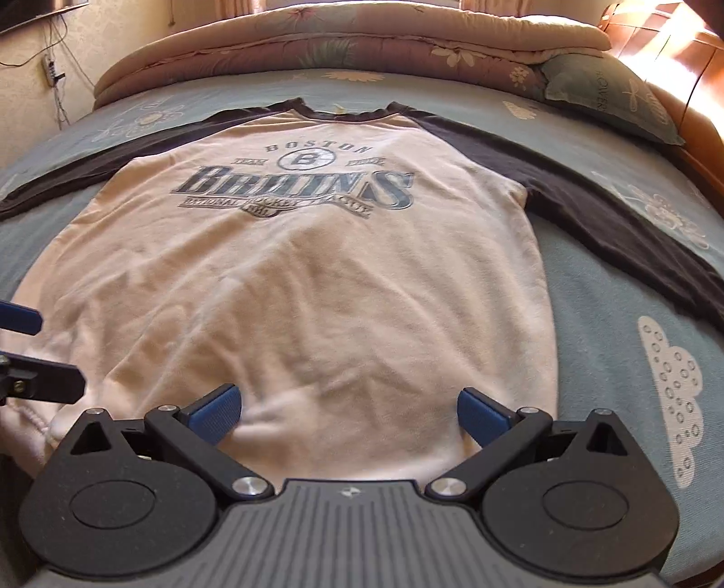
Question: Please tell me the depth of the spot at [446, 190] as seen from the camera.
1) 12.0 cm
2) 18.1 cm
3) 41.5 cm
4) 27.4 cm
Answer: 4

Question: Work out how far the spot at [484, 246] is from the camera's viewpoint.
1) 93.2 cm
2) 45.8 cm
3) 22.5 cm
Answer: 3

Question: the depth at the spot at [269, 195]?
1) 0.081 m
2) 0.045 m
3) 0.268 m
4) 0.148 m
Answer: 3

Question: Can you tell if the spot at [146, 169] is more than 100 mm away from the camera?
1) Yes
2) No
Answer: 1

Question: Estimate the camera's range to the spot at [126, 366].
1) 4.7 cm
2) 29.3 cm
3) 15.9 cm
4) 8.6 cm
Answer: 3

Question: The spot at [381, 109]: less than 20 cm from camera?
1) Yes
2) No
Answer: 2

